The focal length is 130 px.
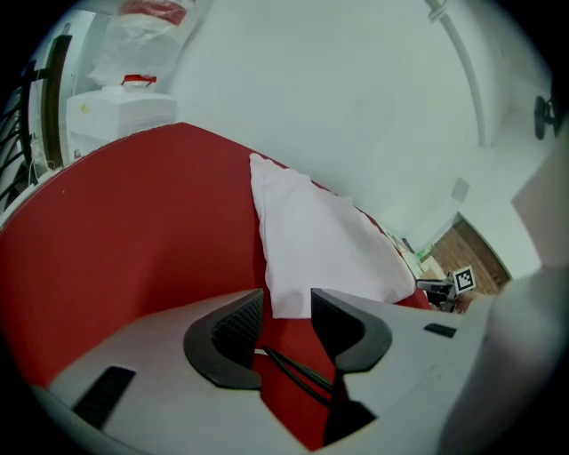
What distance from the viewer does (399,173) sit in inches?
25.12

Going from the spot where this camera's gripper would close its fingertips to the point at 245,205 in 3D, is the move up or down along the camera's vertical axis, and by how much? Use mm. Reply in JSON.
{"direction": "up", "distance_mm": 85}

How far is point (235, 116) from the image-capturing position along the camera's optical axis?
1.296 feet

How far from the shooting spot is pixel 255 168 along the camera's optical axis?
328 millimetres

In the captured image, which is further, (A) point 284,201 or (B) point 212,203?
(A) point 284,201

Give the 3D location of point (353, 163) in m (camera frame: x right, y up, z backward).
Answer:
(0.322, 0.302, -0.580)

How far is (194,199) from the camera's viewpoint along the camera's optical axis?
0.517 ft

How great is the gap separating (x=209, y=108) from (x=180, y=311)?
0.598 m

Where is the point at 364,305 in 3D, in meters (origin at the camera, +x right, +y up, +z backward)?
(0.048, -0.050, -0.070)

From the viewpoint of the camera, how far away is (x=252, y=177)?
0.287 meters

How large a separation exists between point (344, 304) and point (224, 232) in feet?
0.463

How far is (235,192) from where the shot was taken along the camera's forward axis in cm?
21.8

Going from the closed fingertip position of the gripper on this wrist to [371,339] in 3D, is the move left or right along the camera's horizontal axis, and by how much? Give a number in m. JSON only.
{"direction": "right", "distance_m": 0.029}

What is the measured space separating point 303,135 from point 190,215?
0.519 meters

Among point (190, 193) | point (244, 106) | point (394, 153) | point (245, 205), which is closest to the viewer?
point (190, 193)

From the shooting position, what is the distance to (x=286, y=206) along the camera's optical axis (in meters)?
0.248

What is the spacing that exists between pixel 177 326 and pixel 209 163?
0.287m

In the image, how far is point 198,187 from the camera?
0.581ft

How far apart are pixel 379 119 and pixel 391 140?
0.140 m

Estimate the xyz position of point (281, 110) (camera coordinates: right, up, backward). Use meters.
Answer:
(-0.020, 0.423, -0.407)

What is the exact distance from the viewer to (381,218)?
863 millimetres

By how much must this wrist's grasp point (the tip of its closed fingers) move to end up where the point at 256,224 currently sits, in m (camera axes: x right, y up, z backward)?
(-0.052, 0.055, -0.081)

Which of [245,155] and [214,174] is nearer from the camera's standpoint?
[214,174]

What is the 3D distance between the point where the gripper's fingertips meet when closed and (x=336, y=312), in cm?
4.2

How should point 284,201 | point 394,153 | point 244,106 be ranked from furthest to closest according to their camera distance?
point 394,153, point 244,106, point 284,201

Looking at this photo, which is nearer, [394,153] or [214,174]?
[214,174]

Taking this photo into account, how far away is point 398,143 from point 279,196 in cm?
74.7
